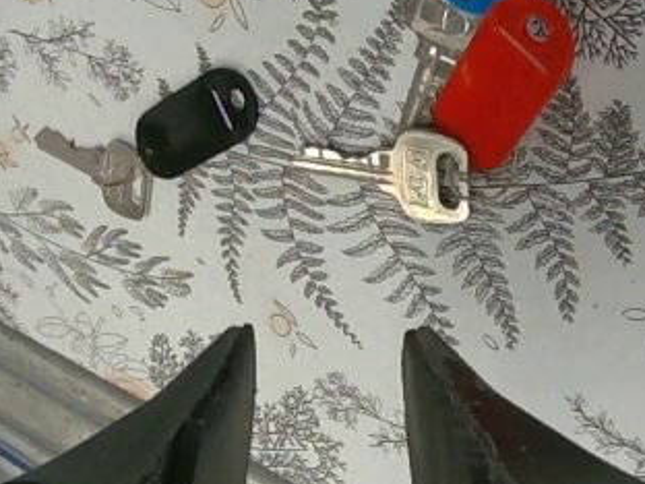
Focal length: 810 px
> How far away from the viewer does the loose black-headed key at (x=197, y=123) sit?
23.7 cm
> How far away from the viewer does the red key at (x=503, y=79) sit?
17.5 cm
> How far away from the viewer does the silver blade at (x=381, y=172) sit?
21.1 cm
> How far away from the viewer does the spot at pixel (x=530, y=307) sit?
20.2 cm
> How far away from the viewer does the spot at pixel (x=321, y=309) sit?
23.8 cm
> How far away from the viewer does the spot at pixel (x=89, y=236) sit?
28.3 cm
